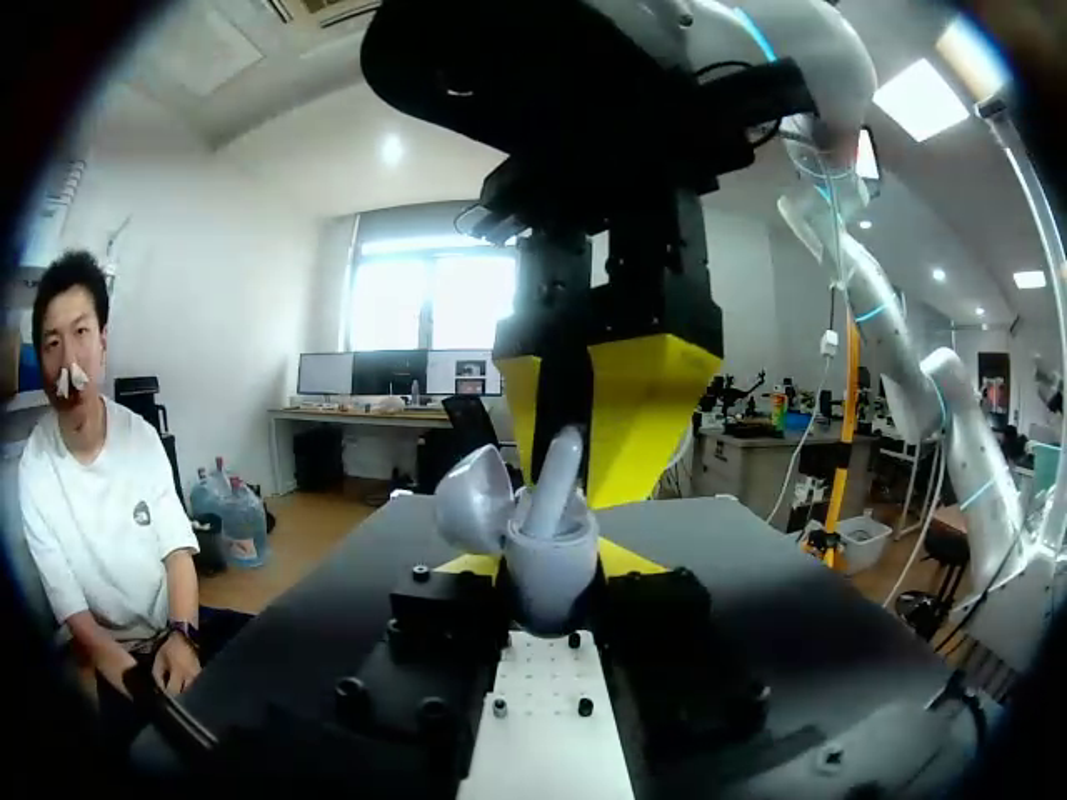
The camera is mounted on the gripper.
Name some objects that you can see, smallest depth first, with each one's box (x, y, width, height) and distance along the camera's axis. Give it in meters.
- black office chair: [442, 395, 81, 93]; 1.903 m
- computer monitor: [297, 352, 56, 43]; 2.432 m
- computer monitor: [352, 350, 75, 45]; 2.481 m
- computer monitor: [425, 350, 77, 47]; 2.520 m

